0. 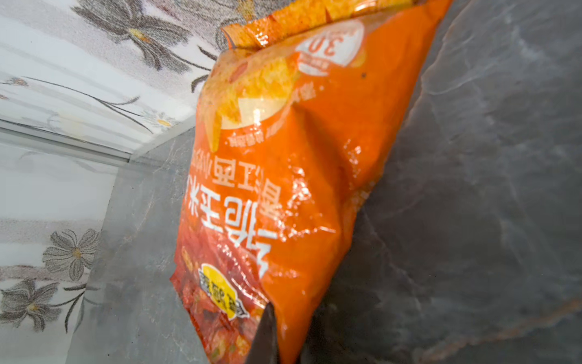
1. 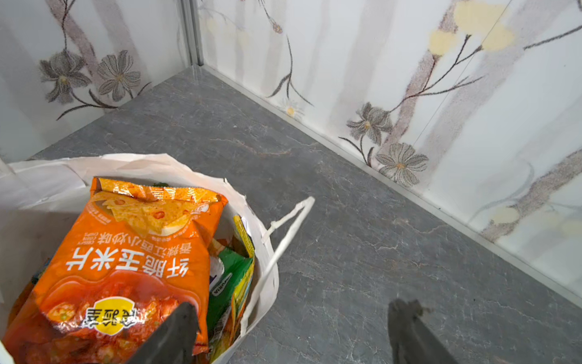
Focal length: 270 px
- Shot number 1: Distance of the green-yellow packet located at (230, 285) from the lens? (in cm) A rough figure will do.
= 25
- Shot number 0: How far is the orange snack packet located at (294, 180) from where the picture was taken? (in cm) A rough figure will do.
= 7
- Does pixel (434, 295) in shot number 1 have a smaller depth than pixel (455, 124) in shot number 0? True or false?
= false
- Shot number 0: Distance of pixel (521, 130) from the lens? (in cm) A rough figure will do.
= 7
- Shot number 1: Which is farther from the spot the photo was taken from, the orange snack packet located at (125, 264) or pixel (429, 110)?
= pixel (429, 110)
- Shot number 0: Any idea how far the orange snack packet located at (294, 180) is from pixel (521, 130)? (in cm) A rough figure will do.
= 6
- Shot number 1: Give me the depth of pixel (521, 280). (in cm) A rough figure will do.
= 52
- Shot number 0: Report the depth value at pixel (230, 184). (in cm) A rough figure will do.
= 10
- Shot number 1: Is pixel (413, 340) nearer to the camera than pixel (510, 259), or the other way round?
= pixel (413, 340)
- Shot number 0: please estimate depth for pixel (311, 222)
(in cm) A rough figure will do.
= 7
